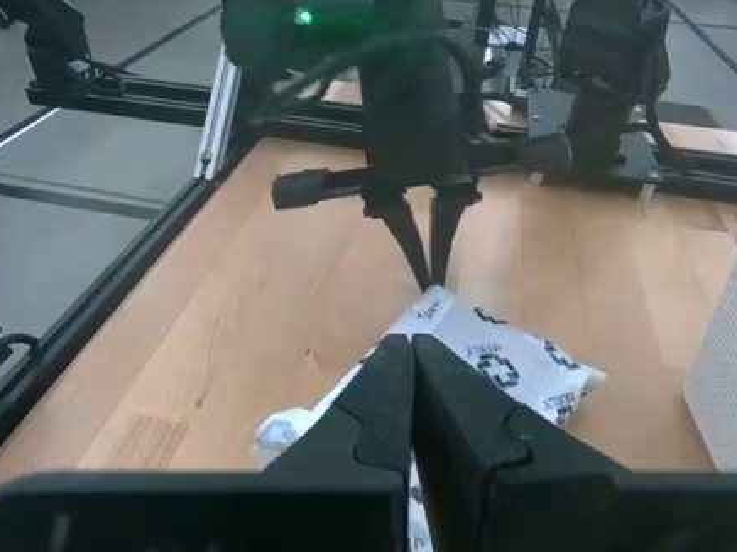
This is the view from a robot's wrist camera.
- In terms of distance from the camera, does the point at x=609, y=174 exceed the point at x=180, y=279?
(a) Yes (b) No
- (a) Yes
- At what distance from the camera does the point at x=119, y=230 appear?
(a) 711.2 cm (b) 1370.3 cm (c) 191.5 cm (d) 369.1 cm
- (c) 191.5 cm
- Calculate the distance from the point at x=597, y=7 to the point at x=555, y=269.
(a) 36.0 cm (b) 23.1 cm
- (b) 23.1 cm
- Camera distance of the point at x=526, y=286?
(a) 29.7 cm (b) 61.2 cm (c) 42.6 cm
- (c) 42.6 cm
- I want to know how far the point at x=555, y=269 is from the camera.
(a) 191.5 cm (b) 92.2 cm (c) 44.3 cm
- (c) 44.3 cm
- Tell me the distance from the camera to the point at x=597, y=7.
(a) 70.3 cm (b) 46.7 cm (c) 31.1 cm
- (b) 46.7 cm
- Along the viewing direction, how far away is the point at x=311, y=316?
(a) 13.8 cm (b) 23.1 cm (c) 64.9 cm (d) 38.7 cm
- (d) 38.7 cm
